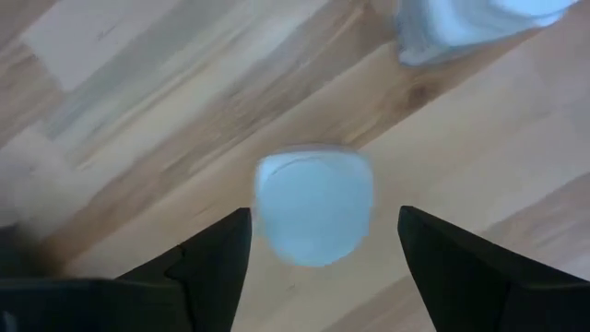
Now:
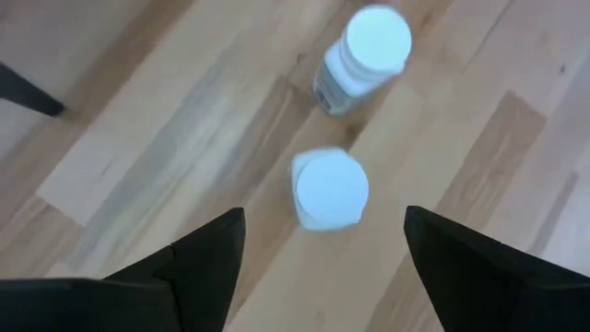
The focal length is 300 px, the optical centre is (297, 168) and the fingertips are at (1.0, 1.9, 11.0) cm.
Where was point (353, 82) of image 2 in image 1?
[454, 23]
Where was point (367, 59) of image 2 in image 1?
out of view
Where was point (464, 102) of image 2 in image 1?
out of view
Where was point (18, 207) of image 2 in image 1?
[3, 45]
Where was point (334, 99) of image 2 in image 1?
[415, 39]
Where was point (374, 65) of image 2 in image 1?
[509, 3]
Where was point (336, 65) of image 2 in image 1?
out of view
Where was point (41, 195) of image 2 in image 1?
[25, 42]
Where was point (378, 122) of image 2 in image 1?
[463, 92]
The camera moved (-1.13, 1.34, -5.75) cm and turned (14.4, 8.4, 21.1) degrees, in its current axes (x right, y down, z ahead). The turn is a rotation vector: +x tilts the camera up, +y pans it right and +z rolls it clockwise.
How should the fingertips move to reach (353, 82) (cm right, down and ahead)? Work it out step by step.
Same point in image 1: (454, 23)
Lens distortion: small
With the camera's turn undone = (454, 23) rotated by (-14.4, -8.4, -21.1) degrees = (350, 79)
Parallax in x = 350 - 353 = -3 px, too small to triangulate
Depth by eye ≈ 18.7 cm
Right of the camera = (x - centre x) × depth / focal length = (353 - 297) × 18.7 / 300 = 3.5 cm
Down from the camera = (y - centre y) × depth / focal length = (82 - 168) × 18.7 / 300 = -5.4 cm
Offset = (right, down, depth) - fingertips = (3.5, -5.4, 18.7) - (1.0, 1.9, 11.0) = (2.5, -7.3, 7.7) cm
Between the fingers? no
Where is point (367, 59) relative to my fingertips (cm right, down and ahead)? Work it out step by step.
Same point in image 1: out of view, so can't triangulate
Depth by eye ≈ 16.8 cm
Right of the camera = (x - centre x) × depth / focal length = (367 - 297) × 16.8 / 300 = 3.9 cm
Down from the camera = (y - centre y) × depth / focal length = (59 - 168) × 16.8 / 300 = -6.1 cm
Offset = (right, down, depth) - fingertips = (3.9, -6.1, 16.8) - (1.0, 1.9, 11.0) = (2.9, -8.0, 5.8) cm
Between the fingers? no
